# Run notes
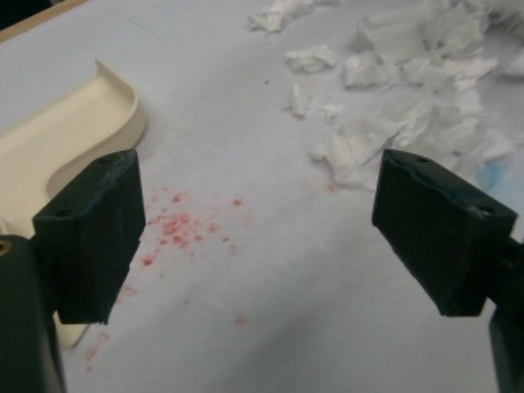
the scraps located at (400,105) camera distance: 197 mm
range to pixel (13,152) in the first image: 225 mm
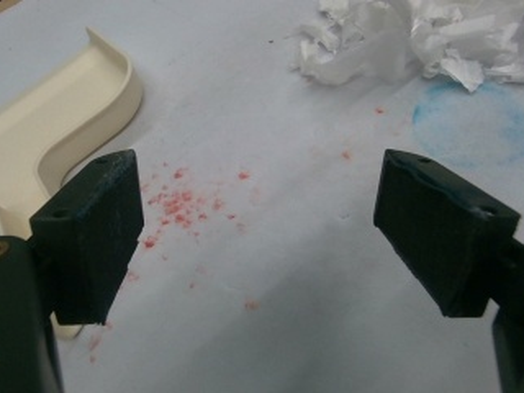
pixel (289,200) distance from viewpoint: 150 mm
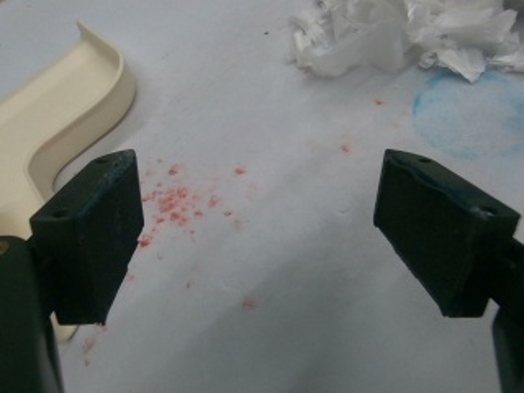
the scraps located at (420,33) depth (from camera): 177 mm
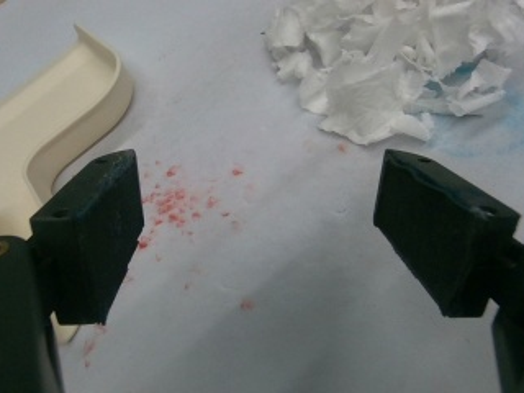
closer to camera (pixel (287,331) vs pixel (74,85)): pixel (287,331)
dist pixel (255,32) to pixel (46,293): 184 mm
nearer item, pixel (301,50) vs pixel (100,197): pixel (100,197)
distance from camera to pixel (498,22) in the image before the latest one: 165 mm
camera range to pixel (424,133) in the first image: 183 mm
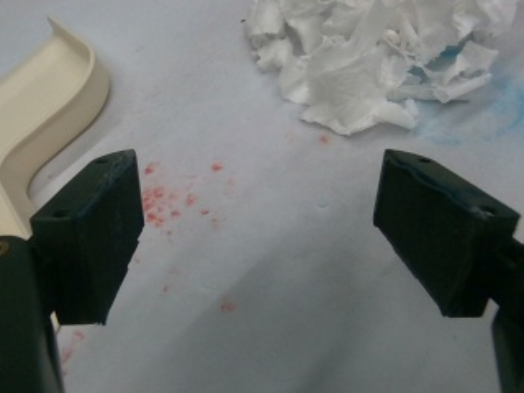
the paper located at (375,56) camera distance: 153 mm
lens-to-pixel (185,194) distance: 147 mm
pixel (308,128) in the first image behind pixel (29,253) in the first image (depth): 133 mm
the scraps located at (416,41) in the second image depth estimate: 184 mm
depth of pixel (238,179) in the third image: 155 mm
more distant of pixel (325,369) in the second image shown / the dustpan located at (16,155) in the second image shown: the dustpan located at (16,155) in the second image shown
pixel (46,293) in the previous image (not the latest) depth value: 70 mm
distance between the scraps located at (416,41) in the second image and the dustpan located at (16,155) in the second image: 230 mm
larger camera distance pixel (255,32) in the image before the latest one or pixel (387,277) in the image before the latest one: pixel (255,32) in the image before the latest one
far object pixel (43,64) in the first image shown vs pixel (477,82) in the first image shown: pixel (43,64) in the first image shown
